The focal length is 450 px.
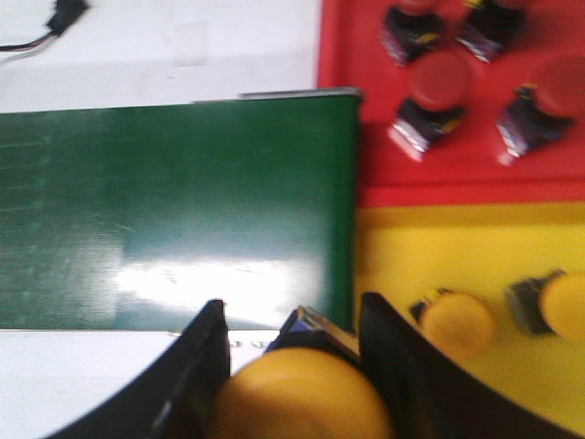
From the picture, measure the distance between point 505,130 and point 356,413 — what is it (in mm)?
290

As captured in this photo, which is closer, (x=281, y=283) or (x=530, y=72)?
(x=281, y=283)

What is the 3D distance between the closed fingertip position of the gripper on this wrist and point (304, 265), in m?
0.151

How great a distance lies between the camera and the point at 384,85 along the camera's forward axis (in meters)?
0.352

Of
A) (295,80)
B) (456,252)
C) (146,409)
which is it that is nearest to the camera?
(146,409)

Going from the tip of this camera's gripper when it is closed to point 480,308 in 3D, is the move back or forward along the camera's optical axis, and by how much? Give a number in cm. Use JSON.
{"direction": "forward", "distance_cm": 12.5}

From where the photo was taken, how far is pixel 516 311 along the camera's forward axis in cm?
29.4

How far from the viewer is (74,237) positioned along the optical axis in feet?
0.964

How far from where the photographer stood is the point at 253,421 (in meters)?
0.085

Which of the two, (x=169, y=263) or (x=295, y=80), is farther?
(x=295, y=80)

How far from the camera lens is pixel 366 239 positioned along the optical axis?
331mm

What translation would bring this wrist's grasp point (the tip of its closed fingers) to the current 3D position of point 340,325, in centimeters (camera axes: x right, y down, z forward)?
(2.5, 3.4, 14.0)

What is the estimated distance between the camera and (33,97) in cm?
40.3

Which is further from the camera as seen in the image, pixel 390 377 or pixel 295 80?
pixel 295 80

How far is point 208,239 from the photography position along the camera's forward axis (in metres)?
0.280

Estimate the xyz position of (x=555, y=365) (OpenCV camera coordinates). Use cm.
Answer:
(17.2, 10.3, 29.8)

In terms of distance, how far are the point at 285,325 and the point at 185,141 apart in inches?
7.78

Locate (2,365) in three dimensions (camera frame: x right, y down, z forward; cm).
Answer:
(-23.5, 12.5, 36.1)

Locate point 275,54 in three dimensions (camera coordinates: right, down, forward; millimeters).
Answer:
(-17, -130, 375)

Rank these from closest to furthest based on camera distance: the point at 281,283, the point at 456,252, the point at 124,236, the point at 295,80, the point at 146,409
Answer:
the point at 146,409 → the point at 281,283 → the point at 124,236 → the point at 456,252 → the point at 295,80

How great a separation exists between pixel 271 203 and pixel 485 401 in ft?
0.709

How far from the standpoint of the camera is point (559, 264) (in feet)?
1.015

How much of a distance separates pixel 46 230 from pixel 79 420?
0.873ft

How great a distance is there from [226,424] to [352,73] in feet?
1.036

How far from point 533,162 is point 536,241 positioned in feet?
0.186

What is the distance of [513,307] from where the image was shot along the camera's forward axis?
299mm

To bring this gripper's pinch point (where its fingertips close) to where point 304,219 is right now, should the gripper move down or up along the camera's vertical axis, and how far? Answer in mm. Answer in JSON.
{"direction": "up", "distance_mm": 26}
